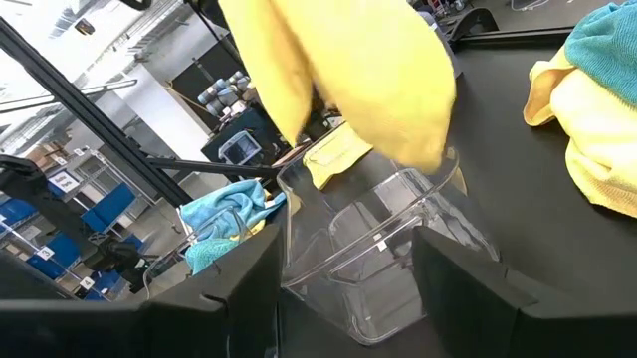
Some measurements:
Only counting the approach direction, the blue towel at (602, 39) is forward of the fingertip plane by 222 mm.
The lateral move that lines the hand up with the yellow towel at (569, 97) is 225 mm right.
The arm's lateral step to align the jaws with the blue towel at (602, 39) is 247 mm right.
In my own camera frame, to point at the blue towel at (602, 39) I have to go up.
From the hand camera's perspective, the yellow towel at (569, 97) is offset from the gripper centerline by 24 mm up.
